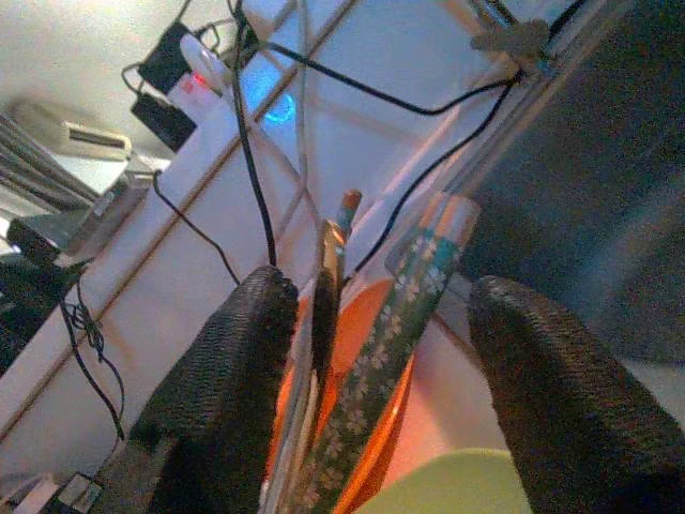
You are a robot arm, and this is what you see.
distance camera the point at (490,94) 17.9 inches
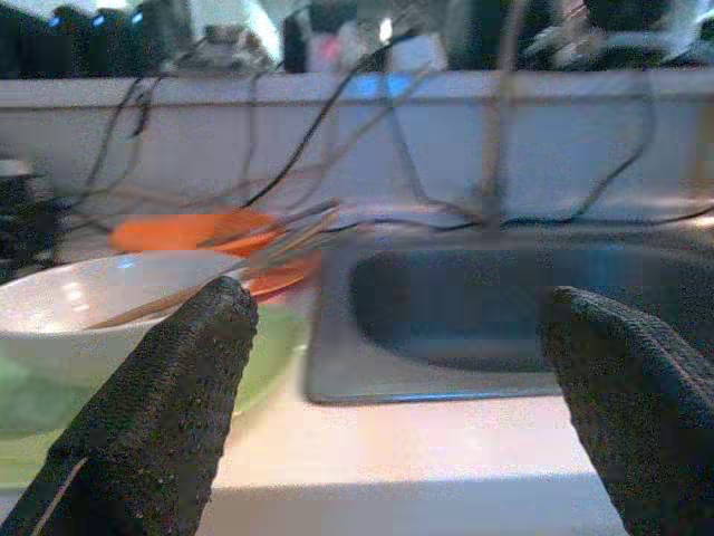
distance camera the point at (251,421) 10.5 inches
